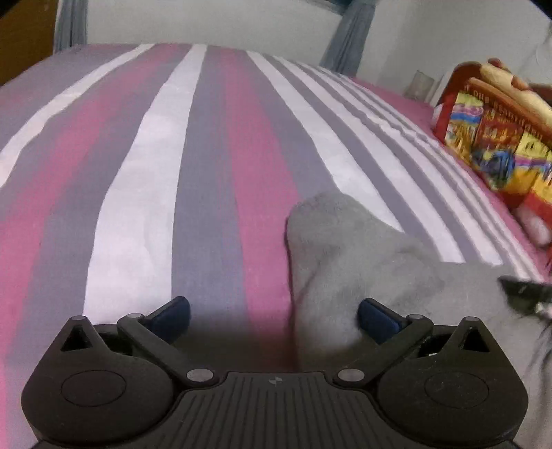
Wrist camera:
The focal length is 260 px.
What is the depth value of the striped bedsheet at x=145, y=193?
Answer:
17.9 centimetres
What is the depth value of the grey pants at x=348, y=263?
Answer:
16.1 centimetres
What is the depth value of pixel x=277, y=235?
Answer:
18.7 centimetres
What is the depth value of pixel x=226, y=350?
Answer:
12.3 centimetres
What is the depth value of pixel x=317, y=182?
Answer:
24.9 centimetres
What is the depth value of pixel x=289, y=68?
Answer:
68.3 centimetres
